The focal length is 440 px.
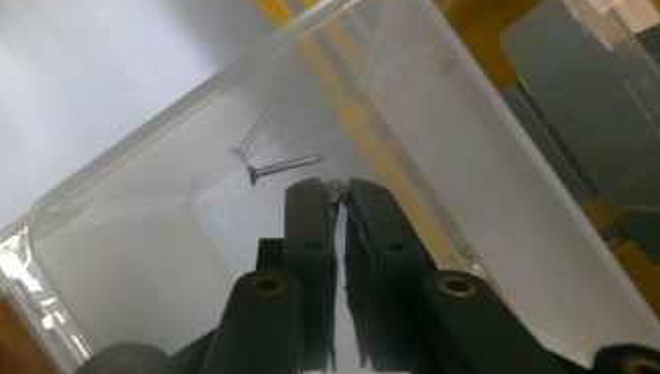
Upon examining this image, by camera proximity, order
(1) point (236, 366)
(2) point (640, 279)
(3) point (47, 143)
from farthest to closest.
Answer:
(3) point (47, 143) > (2) point (640, 279) > (1) point (236, 366)

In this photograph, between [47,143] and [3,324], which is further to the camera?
[3,324]

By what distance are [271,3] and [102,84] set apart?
155 mm

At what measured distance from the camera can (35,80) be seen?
0.35 metres

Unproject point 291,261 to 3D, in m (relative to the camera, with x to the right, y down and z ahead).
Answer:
(-0.007, 0.013, 0.077)

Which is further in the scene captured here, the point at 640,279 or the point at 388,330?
the point at 640,279

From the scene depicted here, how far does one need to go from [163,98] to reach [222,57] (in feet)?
0.19

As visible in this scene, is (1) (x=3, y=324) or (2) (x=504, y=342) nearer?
(2) (x=504, y=342)

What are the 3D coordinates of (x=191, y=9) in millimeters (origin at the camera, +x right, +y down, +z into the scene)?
(-114, -146, 354)

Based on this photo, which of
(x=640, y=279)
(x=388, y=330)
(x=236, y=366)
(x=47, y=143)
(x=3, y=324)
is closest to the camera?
(x=236, y=366)

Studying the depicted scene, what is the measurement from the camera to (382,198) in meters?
0.10

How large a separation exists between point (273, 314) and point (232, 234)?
30.2cm

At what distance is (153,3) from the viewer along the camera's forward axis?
0.35 metres

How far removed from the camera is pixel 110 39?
1.154 feet

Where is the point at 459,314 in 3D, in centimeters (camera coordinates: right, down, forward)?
(1.8, 1.8, 6.4)

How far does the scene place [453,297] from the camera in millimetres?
68

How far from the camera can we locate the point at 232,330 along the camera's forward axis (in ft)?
0.19

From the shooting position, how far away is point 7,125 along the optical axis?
1.136 feet

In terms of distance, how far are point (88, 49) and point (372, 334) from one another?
370 mm

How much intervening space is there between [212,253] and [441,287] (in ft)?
1.01

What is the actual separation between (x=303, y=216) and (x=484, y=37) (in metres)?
0.10

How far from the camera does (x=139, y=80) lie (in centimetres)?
35.3

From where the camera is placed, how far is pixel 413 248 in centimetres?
7.8
